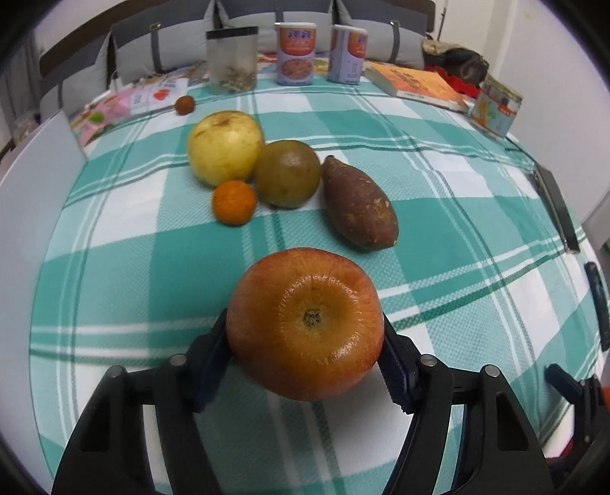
Prompt: Between point x=186, y=384 and point x=407, y=241, how far is it? Report lengths in cm. No need to be exact. Format: JSON
Response: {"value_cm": 16}

Prompt: Which one is more in the foreground, point x=186, y=384 or point x=199, y=156? Format: JSON
Response: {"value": "point x=186, y=384"}

Prompt: What's the camera depth reading for point x=358, y=341? Report lengths in cm. No need to be exact. Format: JSON
Response: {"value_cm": 7}

